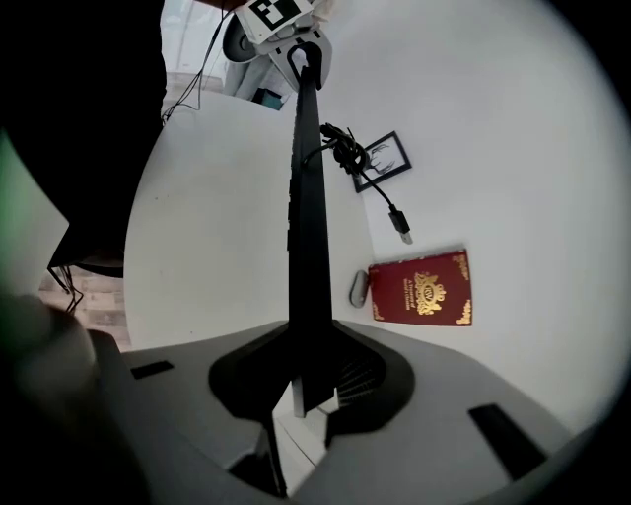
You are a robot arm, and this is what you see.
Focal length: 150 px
Which would the camera see as farther away: point (336, 233) or point (240, 292)?
=> Point (336, 233) is farther.
Which would the camera see as farther away: point (379, 226) or point (409, 190)?
=> Point (379, 226) is farther.
Which would the camera see as farther away: point (364, 113) or point (380, 303)?
=> Point (364, 113) is farther.
Taking 0.4 m as the threshold, is point (208, 213) beyond it from the camera? Yes or no?
=> No
Next, the distance between point (409, 190) and point (208, 213).
=> It comes to 0.498 m.
Roughly how far is point (336, 233) from point (379, 226) in the actual scene?
=> I'd say 0.174 m.
I want to know how far point (240, 292) is from point (364, 113).
=> I get 0.746 m.
